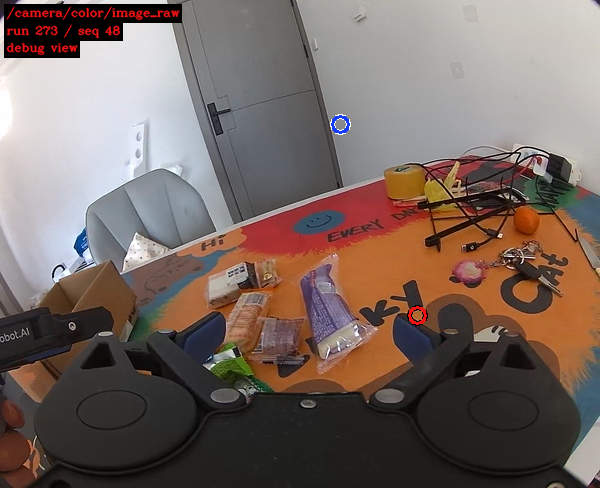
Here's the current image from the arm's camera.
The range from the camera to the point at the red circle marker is 261 mm.
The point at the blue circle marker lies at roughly 1689 mm from the camera.
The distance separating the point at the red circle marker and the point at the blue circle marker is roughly 1673 mm.
